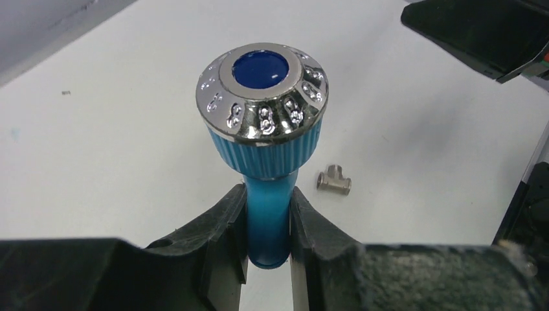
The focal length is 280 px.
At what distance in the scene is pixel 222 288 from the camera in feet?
0.260

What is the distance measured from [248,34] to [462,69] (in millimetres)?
396

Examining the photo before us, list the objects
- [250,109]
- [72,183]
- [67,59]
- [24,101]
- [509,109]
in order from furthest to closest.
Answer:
[509,109] > [67,59] > [24,101] > [72,183] > [250,109]

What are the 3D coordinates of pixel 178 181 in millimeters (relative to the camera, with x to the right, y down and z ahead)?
(-137, 32, 384)

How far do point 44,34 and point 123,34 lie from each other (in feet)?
0.381

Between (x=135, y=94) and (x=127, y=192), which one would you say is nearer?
(x=127, y=192)

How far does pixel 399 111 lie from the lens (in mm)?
465

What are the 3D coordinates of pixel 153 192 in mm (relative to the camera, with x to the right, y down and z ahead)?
(-167, 46, 376)

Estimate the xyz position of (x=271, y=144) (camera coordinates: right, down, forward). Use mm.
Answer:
(-2, -4, 78)

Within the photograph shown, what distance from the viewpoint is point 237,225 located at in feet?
0.340

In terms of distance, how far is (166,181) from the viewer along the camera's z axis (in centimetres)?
38.3

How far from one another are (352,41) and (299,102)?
489mm

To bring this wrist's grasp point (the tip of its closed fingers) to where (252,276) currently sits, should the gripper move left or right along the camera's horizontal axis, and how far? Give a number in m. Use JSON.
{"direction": "left", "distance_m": 0.028}

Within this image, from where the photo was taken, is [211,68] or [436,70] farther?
[436,70]

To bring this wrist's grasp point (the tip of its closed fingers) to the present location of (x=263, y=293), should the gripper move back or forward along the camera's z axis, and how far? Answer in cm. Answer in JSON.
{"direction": "forward", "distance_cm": 19.9}

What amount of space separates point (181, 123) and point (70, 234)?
19.9 centimetres

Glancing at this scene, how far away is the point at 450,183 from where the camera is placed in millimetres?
433

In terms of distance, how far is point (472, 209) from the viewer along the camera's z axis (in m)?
0.422

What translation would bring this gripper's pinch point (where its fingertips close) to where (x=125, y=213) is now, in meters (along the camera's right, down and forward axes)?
(-0.194, 0.055, 0.213)

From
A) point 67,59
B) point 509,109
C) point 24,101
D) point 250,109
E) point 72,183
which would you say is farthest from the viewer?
point 509,109

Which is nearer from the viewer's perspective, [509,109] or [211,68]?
[211,68]

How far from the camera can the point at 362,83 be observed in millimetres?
476

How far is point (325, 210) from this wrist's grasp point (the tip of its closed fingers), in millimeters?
261

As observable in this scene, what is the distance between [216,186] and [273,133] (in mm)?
327

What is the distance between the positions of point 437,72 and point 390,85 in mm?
101

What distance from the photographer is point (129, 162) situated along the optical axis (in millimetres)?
386

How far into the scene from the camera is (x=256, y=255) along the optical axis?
0.122m
